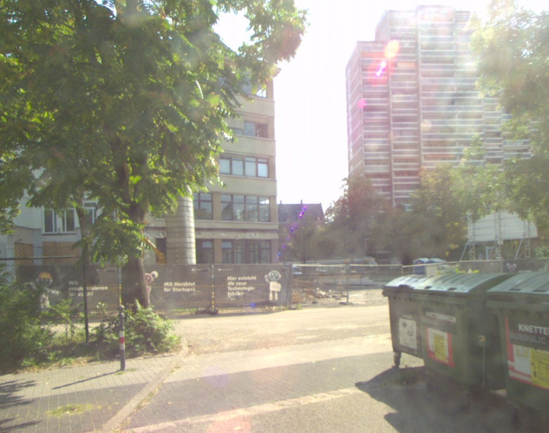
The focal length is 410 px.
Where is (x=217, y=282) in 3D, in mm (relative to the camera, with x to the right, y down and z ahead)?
(-2296, 2679, 16220)

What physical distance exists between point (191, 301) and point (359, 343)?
852 centimetres

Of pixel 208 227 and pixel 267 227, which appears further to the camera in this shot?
pixel 267 227

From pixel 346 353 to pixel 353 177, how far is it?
151 feet

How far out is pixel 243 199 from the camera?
4511 centimetres

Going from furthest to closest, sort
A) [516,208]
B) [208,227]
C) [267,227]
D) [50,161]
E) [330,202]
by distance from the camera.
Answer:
[330,202] → [267,227] → [208,227] → [516,208] → [50,161]

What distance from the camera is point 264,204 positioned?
39669 millimetres

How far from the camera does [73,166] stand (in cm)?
528

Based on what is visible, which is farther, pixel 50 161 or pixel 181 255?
pixel 181 255

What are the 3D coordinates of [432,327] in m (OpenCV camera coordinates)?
(1.81, 1.27, 4.54)

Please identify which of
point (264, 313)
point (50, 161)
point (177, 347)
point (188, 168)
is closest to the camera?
point (50, 161)

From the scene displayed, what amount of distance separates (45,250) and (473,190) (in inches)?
1481

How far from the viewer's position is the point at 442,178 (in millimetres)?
39313

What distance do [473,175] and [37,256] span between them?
38.7m

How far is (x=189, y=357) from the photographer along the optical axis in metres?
7.91

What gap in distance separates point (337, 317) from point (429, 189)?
29778 mm

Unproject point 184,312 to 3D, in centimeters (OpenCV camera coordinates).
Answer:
(-380, 406, 1679)

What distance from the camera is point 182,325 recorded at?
13568 millimetres

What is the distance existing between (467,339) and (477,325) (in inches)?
7.0

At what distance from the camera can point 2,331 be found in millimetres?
6543

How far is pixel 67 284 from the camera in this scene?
14626 mm

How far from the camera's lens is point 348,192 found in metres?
51.5

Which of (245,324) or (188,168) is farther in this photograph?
(245,324)
